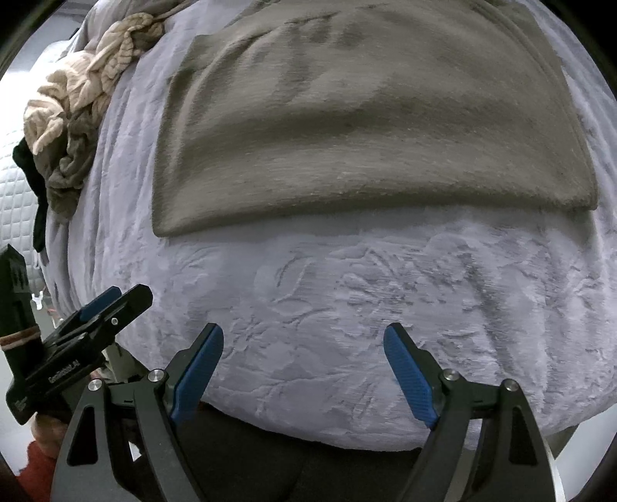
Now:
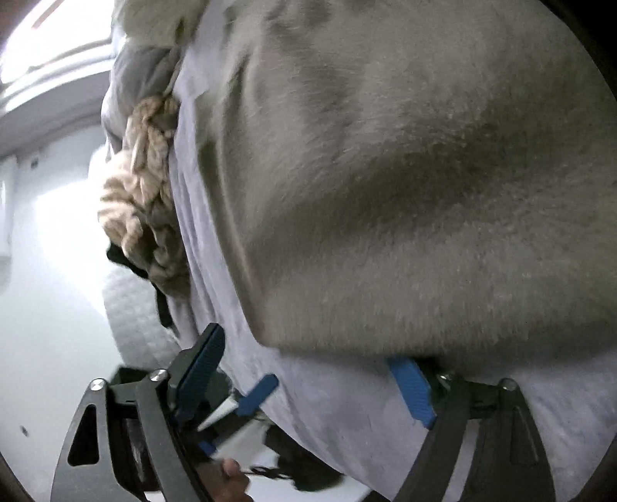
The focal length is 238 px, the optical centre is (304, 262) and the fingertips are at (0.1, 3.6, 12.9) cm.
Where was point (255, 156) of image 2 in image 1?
[230, 88]
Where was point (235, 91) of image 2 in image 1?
[242, 47]
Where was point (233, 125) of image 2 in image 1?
[227, 65]
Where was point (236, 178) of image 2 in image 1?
[207, 97]
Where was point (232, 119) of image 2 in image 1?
[228, 62]
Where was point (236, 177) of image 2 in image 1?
[208, 96]
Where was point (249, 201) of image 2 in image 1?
[207, 113]
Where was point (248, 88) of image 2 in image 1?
[251, 50]
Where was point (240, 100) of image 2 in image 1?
[241, 54]
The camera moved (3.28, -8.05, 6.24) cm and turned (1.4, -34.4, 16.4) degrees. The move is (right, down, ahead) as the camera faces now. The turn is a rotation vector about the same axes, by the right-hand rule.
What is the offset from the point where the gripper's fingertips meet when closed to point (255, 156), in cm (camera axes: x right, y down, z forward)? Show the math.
Match in image 1: (230, 88)
Lens distortion: too large to triangulate
Depth by eye ≈ 13.7 cm
Right of the camera ≈ -3.1 cm
Down from the camera ≈ -6.6 cm
From the fingertips = (right, down, depth) − fingertips = (-3.1, -6.6, 13.7) − (0.1, 3.6, 12.9) = (-3.2, -10.2, 0.8) cm
Is that point where the fingertips would close? no
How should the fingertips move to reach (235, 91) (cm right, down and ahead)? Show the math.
Match in image 1: (242, 47)
Lens distortion: too large to triangulate
Depth by eye ≈ 13.7 cm
Right of the camera ≈ -5.0 cm
Down from the camera ≈ -12.6 cm
From the fingertips = (right, down, depth) − fingertips = (-5.0, -12.6, 13.7) − (0.1, 3.6, 12.9) = (-5.1, -16.2, 0.8) cm
Is that point where the fingertips would close? no
